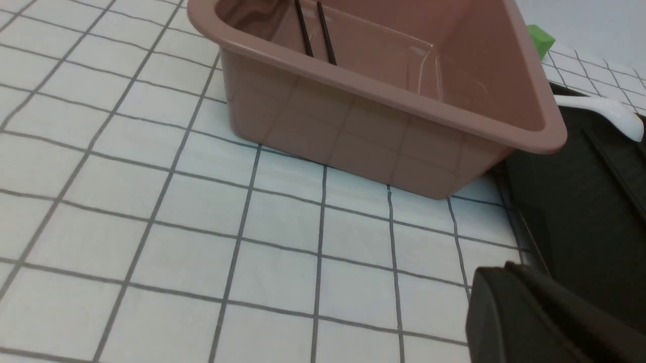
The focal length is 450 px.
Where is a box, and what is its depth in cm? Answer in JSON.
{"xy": [384, 130], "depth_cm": 27.4}
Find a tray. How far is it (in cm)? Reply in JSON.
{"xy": [580, 202], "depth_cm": 37.1}
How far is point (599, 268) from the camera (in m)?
0.32
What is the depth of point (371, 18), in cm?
48.6
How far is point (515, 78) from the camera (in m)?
0.33
